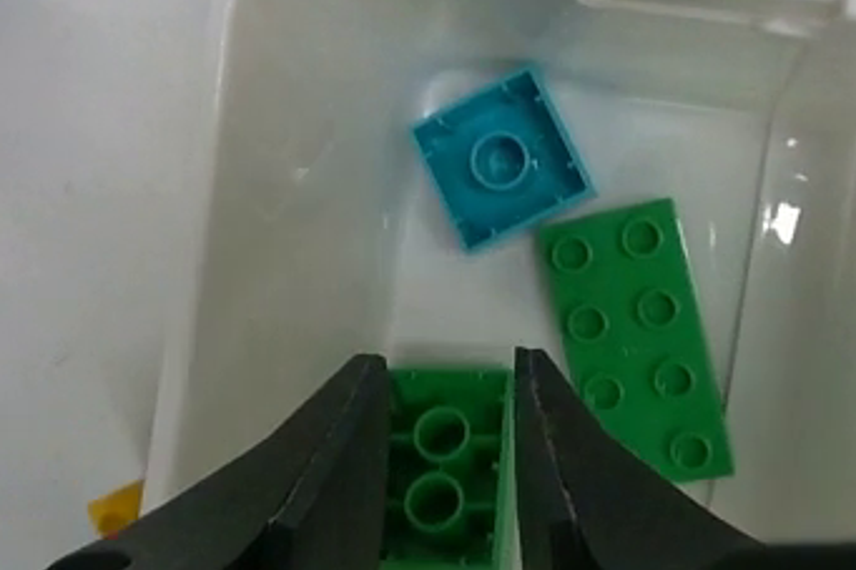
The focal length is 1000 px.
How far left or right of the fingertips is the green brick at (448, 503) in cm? Left by 0.3cm.
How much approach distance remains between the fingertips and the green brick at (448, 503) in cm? 1.8cm.
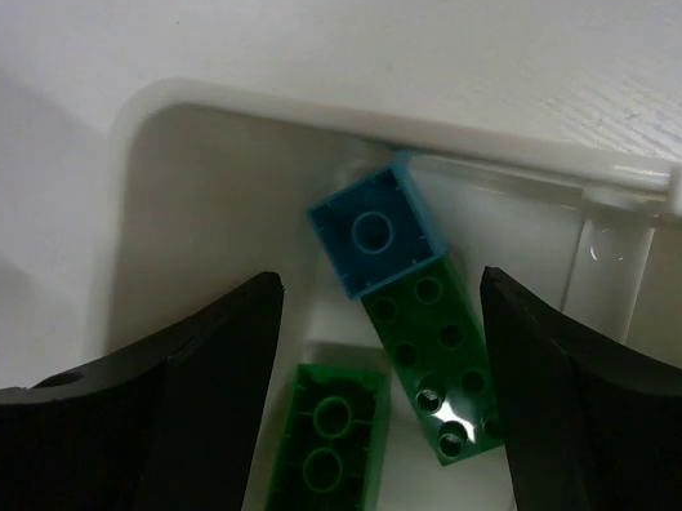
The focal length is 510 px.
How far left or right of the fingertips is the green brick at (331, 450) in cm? Left by 1.5cm.
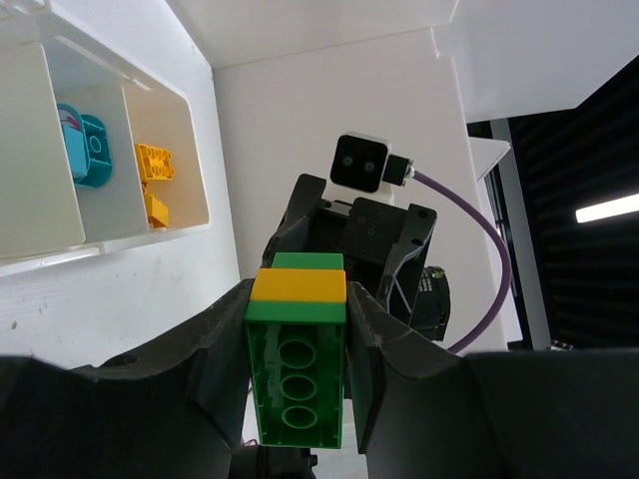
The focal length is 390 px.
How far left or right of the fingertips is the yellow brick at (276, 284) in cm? Left by 1.0cm.
